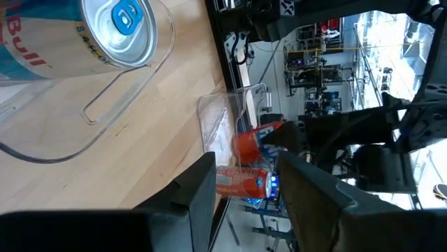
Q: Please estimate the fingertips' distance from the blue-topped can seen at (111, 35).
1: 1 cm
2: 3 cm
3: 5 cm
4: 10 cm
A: 4: 10 cm
